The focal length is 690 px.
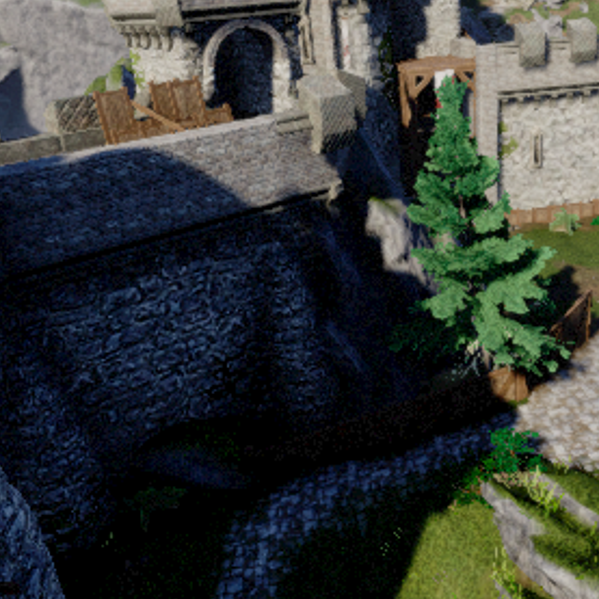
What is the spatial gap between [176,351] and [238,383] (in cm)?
279

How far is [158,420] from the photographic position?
23.0 metres

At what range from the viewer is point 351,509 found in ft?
66.4

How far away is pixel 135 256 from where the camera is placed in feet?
68.2

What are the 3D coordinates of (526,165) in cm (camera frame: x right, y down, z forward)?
(1379, -817, 3997)

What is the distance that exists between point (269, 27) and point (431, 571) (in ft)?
61.7

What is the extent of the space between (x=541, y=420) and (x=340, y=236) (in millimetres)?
9027

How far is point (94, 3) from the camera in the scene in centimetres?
7634

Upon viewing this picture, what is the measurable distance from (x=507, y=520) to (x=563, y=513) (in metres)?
1.39

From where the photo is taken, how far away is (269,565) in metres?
19.3

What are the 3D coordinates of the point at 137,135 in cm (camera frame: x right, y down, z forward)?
(-512, -539, 2258)

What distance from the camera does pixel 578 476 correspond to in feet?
54.9

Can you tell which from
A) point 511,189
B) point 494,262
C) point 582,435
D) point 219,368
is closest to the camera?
point 582,435

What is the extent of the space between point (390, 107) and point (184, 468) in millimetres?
27353

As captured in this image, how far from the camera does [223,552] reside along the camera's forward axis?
65.6 ft

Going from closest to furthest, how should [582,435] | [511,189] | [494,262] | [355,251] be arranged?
[582,435] < [494,262] < [355,251] < [511,189]

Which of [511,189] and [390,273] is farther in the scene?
[511,189]

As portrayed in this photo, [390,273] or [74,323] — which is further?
[390,273]

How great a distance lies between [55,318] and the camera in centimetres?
2013

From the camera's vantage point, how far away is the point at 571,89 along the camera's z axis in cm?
3776

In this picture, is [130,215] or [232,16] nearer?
[130,215]

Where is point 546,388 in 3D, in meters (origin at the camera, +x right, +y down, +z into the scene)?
(8.15, 2.84, 22.29)

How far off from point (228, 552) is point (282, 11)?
18.1 m
